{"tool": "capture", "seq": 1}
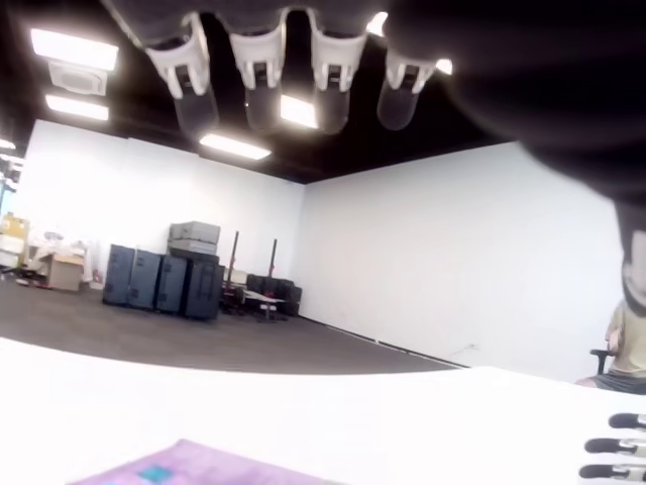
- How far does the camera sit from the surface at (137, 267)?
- 488 centimeters.
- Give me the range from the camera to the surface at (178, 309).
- 508 centimeters.
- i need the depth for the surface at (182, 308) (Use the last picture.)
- 510 centimeters.
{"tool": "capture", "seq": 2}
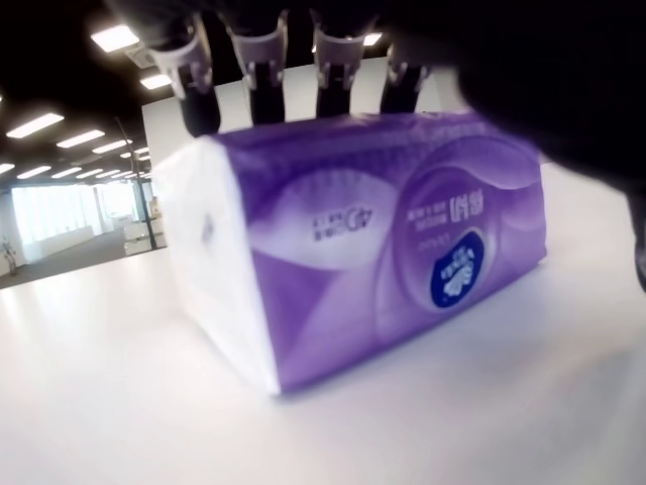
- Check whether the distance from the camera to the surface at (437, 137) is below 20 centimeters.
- Yes.
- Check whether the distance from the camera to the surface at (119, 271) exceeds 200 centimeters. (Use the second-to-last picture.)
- Yes.
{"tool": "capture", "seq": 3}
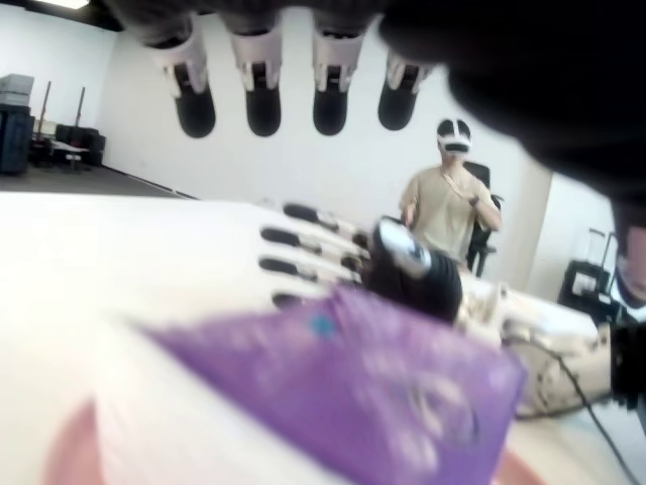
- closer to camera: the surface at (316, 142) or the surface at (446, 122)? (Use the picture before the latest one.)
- The surface at (316, 142).
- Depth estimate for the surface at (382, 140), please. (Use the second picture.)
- 10 centimeters.
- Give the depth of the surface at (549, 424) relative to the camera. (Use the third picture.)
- 27 centimeters.
